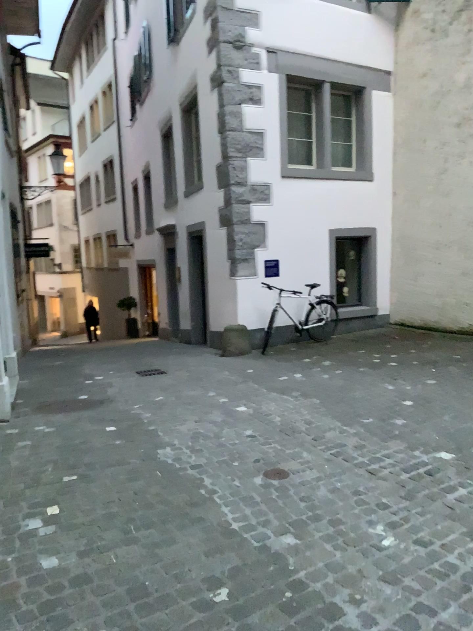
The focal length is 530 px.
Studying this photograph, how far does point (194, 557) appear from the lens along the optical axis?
2420 mm

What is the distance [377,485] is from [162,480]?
4.33 feet

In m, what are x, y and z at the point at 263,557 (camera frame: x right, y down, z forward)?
(0.13, 1.14, 2.41)

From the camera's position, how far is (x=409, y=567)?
232 centimetres

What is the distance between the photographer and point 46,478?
339cm

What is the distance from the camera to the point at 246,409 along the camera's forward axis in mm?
4961

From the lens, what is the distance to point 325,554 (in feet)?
7.95

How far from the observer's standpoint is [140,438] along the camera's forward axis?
4180mm

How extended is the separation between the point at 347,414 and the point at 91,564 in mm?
2772

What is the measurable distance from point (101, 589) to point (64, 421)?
108 inches

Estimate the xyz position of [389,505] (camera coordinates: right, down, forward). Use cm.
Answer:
(85, 108, 289)

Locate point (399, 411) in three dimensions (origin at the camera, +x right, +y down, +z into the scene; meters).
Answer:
(1.42, 0.89, 4.55)

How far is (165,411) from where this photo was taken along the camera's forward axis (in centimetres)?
499

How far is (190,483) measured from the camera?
327cm

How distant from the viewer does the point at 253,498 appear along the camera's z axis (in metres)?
3.04
